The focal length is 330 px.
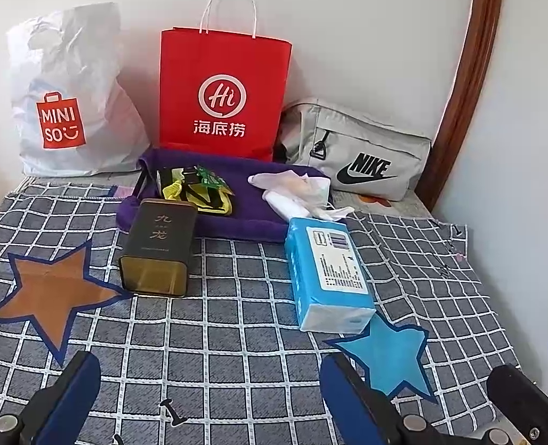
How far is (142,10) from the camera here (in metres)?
0.524

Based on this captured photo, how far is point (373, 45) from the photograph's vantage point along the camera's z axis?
664mm

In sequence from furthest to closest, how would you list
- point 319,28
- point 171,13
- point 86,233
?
point 319,28 > point 171,13 > point 86,233

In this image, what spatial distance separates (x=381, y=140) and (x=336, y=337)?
449 mm

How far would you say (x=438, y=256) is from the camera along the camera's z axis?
606 mm

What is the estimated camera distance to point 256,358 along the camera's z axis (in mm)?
334

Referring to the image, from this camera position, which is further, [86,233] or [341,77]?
[341,77]

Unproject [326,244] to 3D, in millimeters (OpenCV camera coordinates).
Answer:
(70, 29, 435)

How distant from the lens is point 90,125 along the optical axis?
0.460 meters

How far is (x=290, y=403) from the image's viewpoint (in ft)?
0.994

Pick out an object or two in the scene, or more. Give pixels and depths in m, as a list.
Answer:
- dark rectangular tin (158,244): 0.355 m
- purple fabric tray (241,223): 0.471 m

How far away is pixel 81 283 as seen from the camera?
351 mm

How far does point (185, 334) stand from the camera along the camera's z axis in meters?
0.337

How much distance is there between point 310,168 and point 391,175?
7.39 inches

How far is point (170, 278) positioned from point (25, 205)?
1.036 feet

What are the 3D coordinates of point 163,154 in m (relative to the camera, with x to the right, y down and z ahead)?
(-0.207, -0.136, 0.597)

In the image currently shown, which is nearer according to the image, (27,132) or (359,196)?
(27,132)

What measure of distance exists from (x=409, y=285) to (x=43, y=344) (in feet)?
1.699
